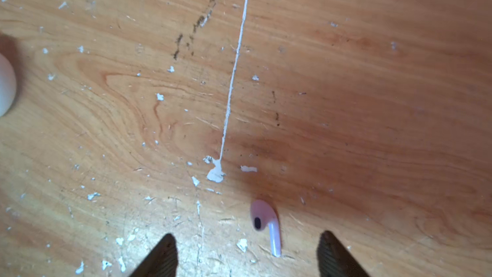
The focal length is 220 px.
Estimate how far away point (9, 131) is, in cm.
15.3
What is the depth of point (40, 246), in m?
0.148
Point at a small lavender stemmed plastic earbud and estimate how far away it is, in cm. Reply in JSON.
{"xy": [263, 214], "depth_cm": 12.9}
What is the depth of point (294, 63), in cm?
13.7
